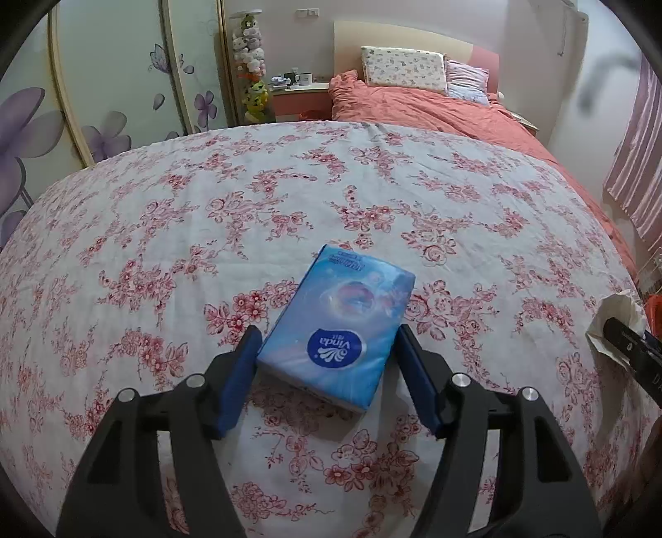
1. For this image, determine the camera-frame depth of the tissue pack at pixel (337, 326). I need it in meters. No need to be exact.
0.11
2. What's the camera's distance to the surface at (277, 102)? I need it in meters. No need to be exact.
1.57
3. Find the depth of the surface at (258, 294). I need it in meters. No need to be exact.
0.14
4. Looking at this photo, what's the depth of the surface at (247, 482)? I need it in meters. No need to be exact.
0.08
